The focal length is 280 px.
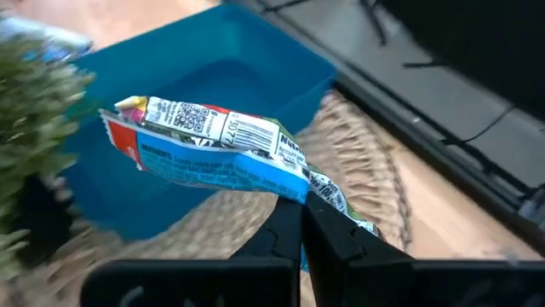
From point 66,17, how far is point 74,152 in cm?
29.4

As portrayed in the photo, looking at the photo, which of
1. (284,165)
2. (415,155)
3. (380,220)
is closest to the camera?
(284,165)

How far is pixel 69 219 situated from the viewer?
24.1cm

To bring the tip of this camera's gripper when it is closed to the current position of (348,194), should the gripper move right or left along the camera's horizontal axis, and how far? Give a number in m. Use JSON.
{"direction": "right", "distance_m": 0.067}

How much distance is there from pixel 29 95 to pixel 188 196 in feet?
0.422

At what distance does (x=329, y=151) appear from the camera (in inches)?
12.36

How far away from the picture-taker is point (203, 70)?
37.5 centimetres

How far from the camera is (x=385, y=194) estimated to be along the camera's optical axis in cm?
28.5

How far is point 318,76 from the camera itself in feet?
0.992

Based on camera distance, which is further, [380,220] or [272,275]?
[380,220]

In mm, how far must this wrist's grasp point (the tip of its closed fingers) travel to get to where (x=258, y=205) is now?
164

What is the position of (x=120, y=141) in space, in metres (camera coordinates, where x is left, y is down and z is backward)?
(0.055, -0.004, -0.098)

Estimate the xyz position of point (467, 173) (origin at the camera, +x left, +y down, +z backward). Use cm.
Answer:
(-21.0, 2.1, -29.5)

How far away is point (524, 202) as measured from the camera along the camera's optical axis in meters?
0.267

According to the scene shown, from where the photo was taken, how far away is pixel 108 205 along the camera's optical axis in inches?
10.00

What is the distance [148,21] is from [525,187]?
0.551 metres

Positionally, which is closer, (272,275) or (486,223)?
(272,275)

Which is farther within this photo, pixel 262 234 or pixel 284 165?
pixel 284 165

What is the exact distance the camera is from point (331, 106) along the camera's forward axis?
0.357 meters

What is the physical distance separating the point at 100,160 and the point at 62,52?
0.704 ft

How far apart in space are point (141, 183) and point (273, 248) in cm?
24.7

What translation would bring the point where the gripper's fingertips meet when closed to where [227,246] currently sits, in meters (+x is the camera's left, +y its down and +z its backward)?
(0.051, 0.062, -0.134)

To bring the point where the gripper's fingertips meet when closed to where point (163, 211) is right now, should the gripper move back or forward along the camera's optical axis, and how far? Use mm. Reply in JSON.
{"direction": "forward", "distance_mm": 111}

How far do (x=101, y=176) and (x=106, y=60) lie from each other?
12.1cm

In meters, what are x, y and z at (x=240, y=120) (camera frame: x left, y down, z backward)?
(0.012, -0.012, -0.098)

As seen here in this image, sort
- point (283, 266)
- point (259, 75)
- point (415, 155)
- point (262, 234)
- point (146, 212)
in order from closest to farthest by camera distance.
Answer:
1. point (283, 266)
2. point (262, 234)
3. point (146, 212)
4. point (415, 155)
5. point (259, 75)

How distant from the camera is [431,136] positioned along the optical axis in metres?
0.321
